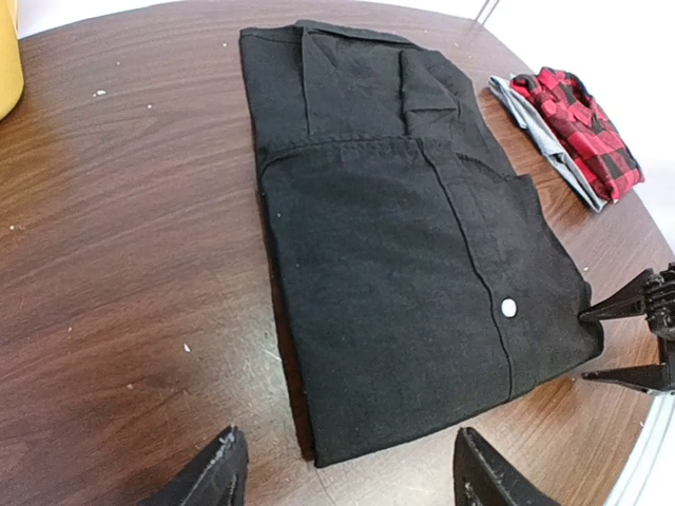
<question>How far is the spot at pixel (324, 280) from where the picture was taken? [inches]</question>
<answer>Approximately 8.2 in.</answer>
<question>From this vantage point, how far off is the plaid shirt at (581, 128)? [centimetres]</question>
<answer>Its depth is about 40.3 cm.</answer>
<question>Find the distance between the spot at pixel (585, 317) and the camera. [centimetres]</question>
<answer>It's roughly 25.7 cm from the lens.</answer>
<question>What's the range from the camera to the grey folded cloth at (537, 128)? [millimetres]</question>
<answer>I'd say 395 mm.</answer>
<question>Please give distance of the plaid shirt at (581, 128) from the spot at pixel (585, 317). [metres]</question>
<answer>The distance is about 0.307 m.</answer>
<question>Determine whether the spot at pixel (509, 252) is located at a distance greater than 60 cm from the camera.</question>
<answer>no</answer>
